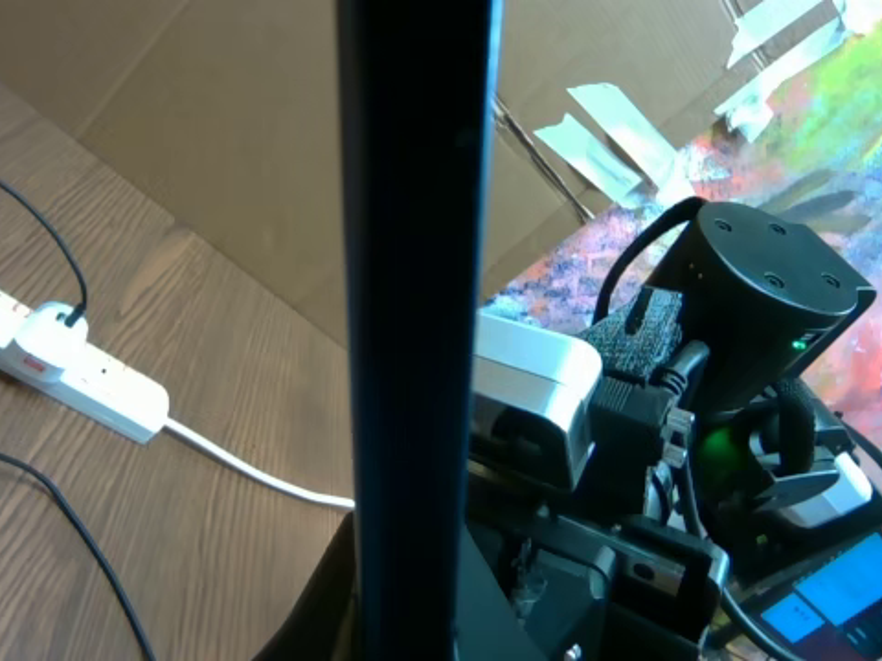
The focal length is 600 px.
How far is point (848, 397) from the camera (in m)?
1.185
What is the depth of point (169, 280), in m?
0.764
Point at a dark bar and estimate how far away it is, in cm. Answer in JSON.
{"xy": [419, 48], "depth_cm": 4.1}
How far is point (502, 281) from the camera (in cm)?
96.4
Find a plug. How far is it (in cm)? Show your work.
Pixel: (45, 349)
Edge pixels: (19, 377), (65, 324)
Apparent span = sqrt((65 - 19)**2 + (377 - 324)**2) = 70 px
Actual span ~ 5.6 cm
Depth = focal length * actual span / apparent span = 600 * 5.6 / 70 = 48.0 cm
